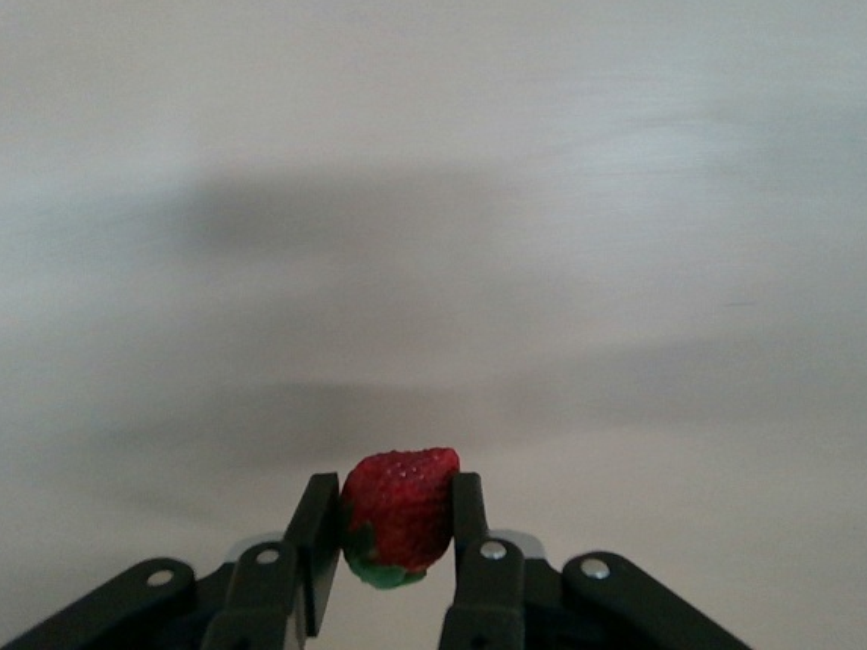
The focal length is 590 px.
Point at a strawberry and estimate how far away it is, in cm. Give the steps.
Pixel: (398, 513)
Edges: (399, 451), (399, 585)
Apparent size = 585 − 451 = 134 px
Physical size ≈ 3.3 cm
Distance from the camera = focal length × physical size / apparent size = 590 × 3.3 / 134 = 14.5 cm
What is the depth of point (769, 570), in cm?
24.8
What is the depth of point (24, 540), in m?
0.259
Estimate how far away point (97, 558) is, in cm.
25.9
